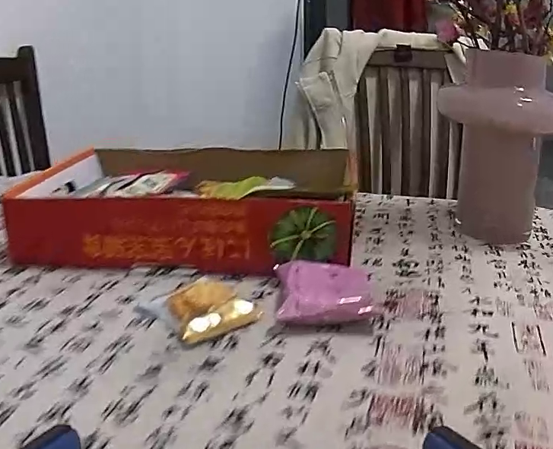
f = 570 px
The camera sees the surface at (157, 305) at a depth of 41 cm.
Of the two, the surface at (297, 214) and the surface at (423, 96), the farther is the surface at (423, 96).
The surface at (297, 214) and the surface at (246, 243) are 5 cm apart.
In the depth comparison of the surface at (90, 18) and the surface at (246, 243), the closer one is the surface at (246, 243).
